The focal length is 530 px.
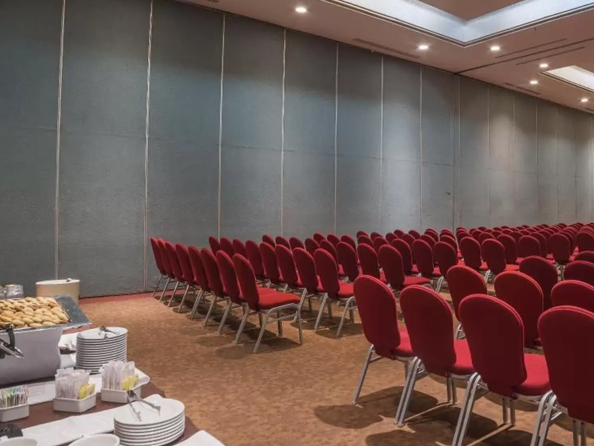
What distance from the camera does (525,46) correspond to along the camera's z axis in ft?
33.7

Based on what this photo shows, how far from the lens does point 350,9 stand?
9.12m

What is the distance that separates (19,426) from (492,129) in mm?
14097

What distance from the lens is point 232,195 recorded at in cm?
1003

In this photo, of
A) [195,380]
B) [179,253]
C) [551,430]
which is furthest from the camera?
[179,253]

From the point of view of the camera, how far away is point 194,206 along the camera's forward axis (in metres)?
9.70

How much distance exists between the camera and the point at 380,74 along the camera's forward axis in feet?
38.8

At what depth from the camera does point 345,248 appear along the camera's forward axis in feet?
23.0

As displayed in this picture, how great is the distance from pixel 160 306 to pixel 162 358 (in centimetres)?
277

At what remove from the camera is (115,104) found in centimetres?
906

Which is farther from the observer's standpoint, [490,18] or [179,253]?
[490,18]

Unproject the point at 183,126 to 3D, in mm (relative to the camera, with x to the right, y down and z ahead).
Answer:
(-1804, -1645, 9585)

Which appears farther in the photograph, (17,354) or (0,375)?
(0,375)

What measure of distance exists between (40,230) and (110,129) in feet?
5.82

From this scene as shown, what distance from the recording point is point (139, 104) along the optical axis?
9.22m

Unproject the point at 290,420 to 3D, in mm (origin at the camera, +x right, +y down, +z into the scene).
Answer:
(-5, 1323, 3735)

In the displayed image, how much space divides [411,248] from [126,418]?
6413mm

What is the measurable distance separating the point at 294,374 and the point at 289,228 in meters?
6.11

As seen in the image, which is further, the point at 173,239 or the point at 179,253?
the point at 173,239

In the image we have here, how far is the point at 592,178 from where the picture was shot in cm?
1692

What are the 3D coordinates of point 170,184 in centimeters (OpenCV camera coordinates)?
(-197, -65, 946)

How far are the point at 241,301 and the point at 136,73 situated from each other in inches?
200

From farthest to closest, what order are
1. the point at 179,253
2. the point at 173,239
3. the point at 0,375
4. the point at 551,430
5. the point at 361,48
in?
the point at 361,48 > the point at 173,239 > the point at 179,253 > the point at 551,430 > the point at 0,375
